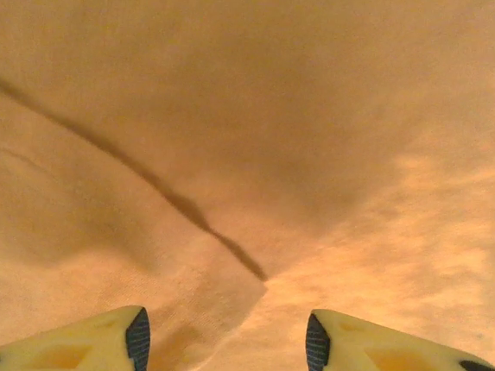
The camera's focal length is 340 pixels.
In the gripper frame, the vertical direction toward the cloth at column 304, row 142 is up.
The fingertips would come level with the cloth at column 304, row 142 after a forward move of 3.2 centimeters.
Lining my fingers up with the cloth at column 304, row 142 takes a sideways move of 2.3 centimeters to the right.
